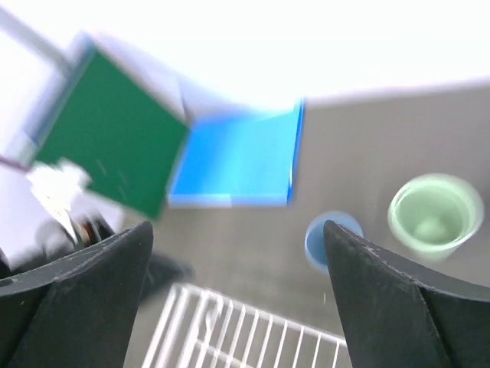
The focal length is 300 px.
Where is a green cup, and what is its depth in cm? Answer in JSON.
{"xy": [436, 210], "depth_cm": 41.7}
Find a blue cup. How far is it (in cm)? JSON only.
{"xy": [314, 239], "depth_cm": 44.8}
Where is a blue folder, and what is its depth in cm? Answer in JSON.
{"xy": [239, 159], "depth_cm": 69.9}
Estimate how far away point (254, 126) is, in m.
0.724
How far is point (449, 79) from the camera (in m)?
0.515
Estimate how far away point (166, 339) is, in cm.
60.1
